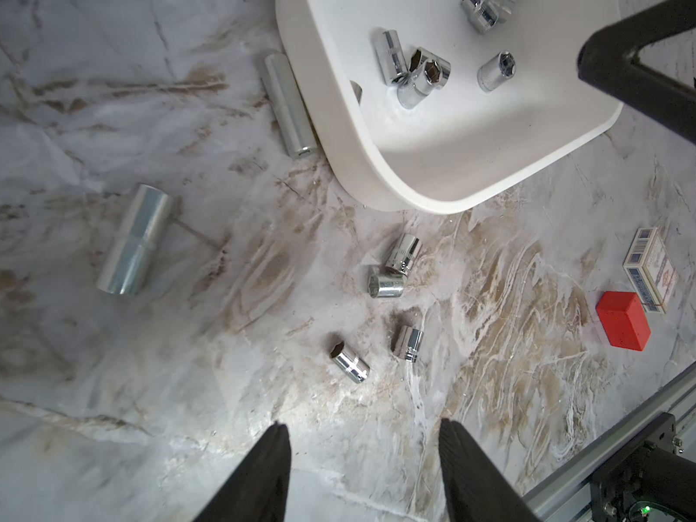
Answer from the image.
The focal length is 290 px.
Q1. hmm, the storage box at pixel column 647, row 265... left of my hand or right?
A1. right

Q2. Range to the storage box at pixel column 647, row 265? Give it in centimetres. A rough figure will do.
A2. roughly 34 centimetres

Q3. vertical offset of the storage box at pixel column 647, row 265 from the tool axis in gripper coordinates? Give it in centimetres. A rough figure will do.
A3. 6 centimetres down

